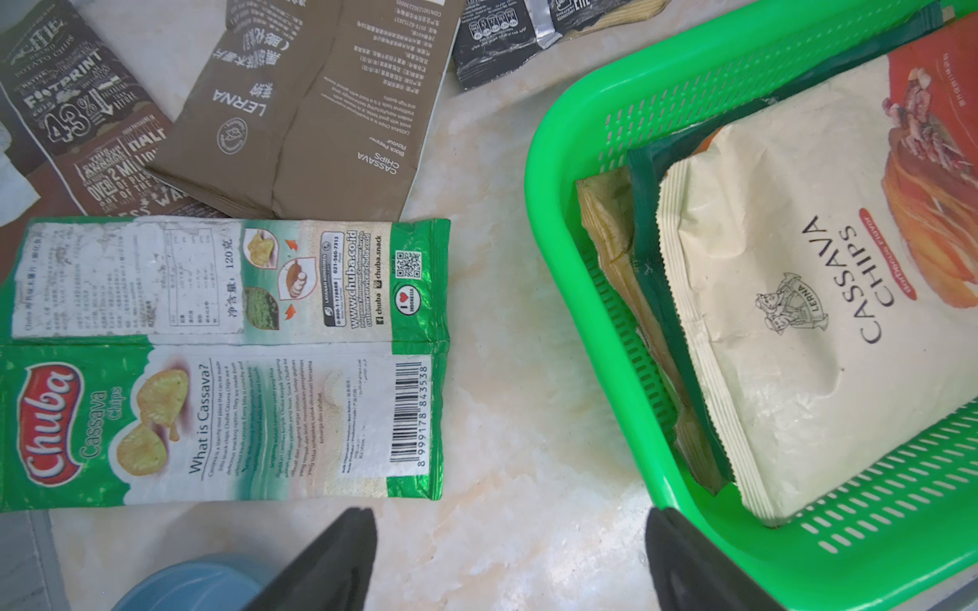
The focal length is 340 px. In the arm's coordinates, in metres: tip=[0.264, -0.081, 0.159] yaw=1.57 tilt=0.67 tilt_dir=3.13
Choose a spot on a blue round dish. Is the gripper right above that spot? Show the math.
Blue round dish: pixel (186, 586)
Going straight down, the gripper lands at: (497, 443)
Gap right in the image ≈ -0.192 m
Gap up in the image ≈ -0.075 m
Image right, in the arm's axes = (cos(yaw), sin(yaw)) = (cos(1.57), sin(1.57)) = (0.001, 1.000)
Image up, in the arm's axes = (-sin(yaw), cos(yaw)) = (-1.000, 0.001)
Move = gap right × image right + gap up × image up = -0.192 × (0.001, 1.000) + (-0.075) × (-1.000, 0.001) = (0.075, -0.192) m
Goal = tip + move = (0.264, -0.081) + (0.075, -0.192) = (0.339, -0.273) m
Length of the move = √(0.075² + (-0.192)²) = 0.206 m
Lined up (within 0.02 m)? 0.206 ≥ 0.02, so no
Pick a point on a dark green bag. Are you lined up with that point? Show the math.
Dark green bag: pixel (648, 247)
Going straight down, the gripper lands at: (497, 443)
Gap right in the image ≈ 0.091 m
Gap up in the image ≈ 0.112 m
Image right, in the arm's axes = (cos(yaw), sin(yaw)) = (cos(1.57), sin(1.57)) = (0.001, 1.000)
Image up, in the arm's axes = (-sin(yaw), cos(yaw)) = (-1.000, 0.001)
Move = gap right × image right + gap up × image up = 0.091 × (0.001, 1.000) + 0.112 × (-1.000, 0.001) = (-0.112, 0.091) m
Goal = tip + move = (0.264, -0.081) + (-0.112, 0.091) = (0.152, 0.010) m
Length of the move = √((-0.112)² + 0.091²) = 0.144 m
Lined up (within 0.02 m)? 0.144 ≥ 0.02, so no
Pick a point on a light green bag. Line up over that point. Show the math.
Light green bag: pixel (221, 360)
Going straight down, the gripper lands at: (497, 443)
Gap right in the image ≈ -0.183 m
Gap up in the image ≈ 0.053 m
Image right, in the arm's axes = (cos(yaw), sin(yaw)) = (cos(1.57), sin(1.57)) = (0.001, 1.000)
Image up, in the arm's axes = (-sin(yaw), cos(yaw)) = (-1.000, 0.001)
Move = gap right × image right + gap up × image up = -0.183 × (0.001, 1.000) + 0.053 × (-1.000, 0.001) = (-0.053, -0.183) m
Goal = tip + move = (0.264, -0.081) + (-0.053, -0.183) = (0.211, -0.264) m
Length of the move = √((-0.053)² + (-0.183)²) = 0.191 m
Lined up to begin with (within 0.02 m)? 0.191 ≥ 0.02, so no
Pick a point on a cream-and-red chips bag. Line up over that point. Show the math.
Cream-and-red chips bag: pixel (820, 327)
Going straight down, the gripper lands at: (497, 443)
Gap right in the image ≈ 0.162 m
Gap up in the image ≈ 0.061 m
Image right, in the arm's axes = (cos(yaw), sin(yaw)) = (cos(1.57), sin(1.57)) = (0.001, 1.000)
Image up, in the arm's axes = (-sin(yaw), cos(yaw)) = (-1.000, 0.001)
Move = gap right × image right + gap up × image up = 0.162 × (0.001, 1.000) + 0.061 × (-1.000, 0.001) = (-0.061, 0.162) m
Goal = tip + move = (0.264, -0.081) + (-0.061, 0.162) = (0.203, 0.081) m
Length of the move = √((-0.061)² + 0.162²) = 0.173 m
Lined up to begin with (within 0.02 m)? 0.173 ≥ 0.02, so no
